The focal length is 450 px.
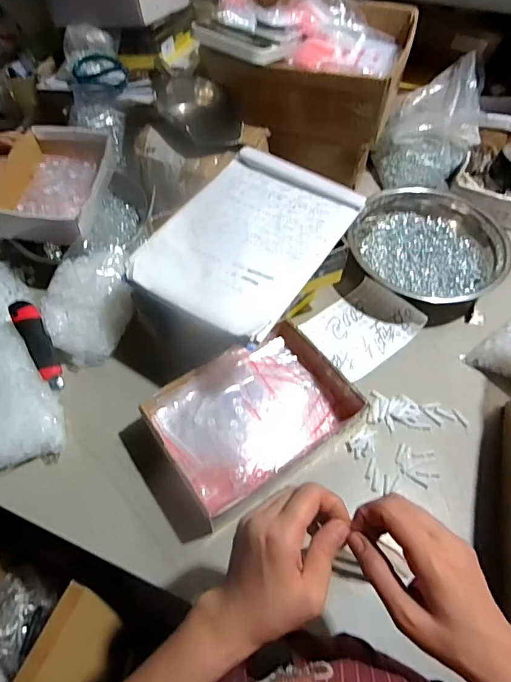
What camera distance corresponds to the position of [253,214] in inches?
25.69

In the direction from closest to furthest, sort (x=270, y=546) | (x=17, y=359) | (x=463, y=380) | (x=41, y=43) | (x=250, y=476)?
(x=270, y=546), (x=250, y=476), (x=17, y=359), (x=463, y=380), (x=41, y=43)

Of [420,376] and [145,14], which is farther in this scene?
[145,14]

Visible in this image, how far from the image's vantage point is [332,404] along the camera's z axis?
25.65 inches

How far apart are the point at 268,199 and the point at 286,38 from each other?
1.052ft

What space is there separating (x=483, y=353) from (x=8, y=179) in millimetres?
832

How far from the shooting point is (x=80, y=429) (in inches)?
24.65

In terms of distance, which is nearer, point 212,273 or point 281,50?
point 212,273

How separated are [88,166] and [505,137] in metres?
0.841

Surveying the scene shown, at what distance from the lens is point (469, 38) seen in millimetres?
921

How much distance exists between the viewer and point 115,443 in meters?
0.625

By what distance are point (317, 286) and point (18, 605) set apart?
689 millimetres

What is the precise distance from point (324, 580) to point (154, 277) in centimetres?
40.1

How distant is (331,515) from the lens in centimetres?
38.2

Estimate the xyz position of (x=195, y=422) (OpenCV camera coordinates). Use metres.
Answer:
(-0.081, 0.107, 0.600)

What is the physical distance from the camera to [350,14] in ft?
2.759

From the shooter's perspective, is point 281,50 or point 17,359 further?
point 281,50

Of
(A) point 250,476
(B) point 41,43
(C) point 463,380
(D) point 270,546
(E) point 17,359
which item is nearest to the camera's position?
(D) point 270,546

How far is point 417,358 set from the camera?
0.730 metres

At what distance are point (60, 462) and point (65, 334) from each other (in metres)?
0.183

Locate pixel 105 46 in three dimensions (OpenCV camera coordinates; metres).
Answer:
(-0.300, -0.587, 0.865)

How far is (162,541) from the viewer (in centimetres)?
56.4

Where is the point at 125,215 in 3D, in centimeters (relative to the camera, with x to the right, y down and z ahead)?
(-24.1, -23.1, 81.2)
